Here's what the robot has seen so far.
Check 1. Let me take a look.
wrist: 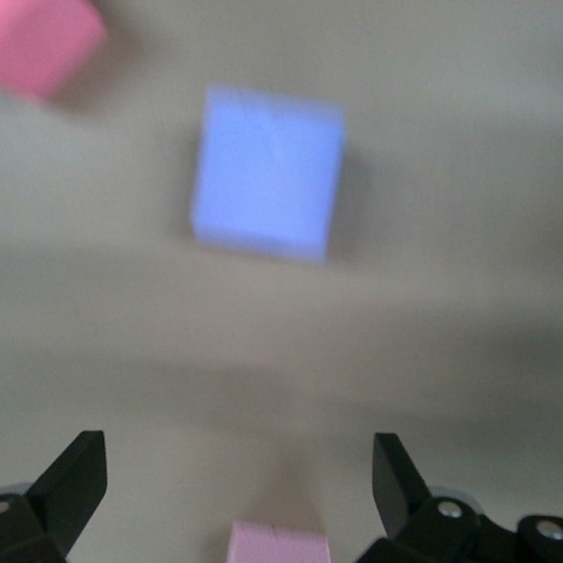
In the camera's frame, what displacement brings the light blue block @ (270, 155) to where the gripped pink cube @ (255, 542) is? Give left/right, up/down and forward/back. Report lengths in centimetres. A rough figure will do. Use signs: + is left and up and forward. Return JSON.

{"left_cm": 1, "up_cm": -21, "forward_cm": 8}

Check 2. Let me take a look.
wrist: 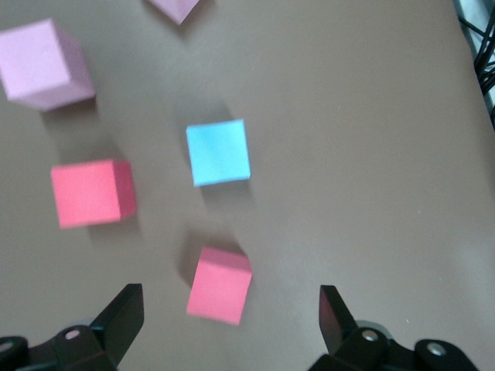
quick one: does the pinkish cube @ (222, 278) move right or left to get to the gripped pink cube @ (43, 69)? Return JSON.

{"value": "left"}

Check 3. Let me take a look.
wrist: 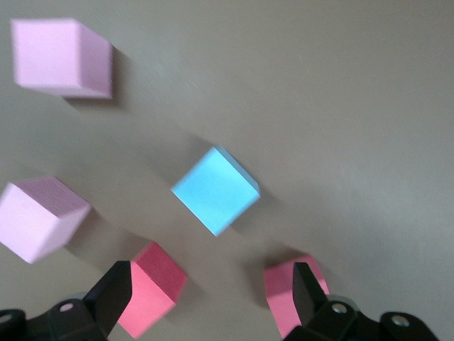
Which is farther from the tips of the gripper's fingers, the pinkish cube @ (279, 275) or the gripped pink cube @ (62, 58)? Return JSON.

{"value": "gripped pink cube"}

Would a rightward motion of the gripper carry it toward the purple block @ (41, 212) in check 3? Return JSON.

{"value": false}

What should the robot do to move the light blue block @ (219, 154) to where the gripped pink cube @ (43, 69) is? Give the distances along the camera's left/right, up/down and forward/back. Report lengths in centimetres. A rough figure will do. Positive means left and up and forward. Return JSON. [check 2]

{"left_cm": 17, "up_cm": 8, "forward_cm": -2}

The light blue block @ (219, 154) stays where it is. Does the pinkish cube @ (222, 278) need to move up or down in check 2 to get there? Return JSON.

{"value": "up"}

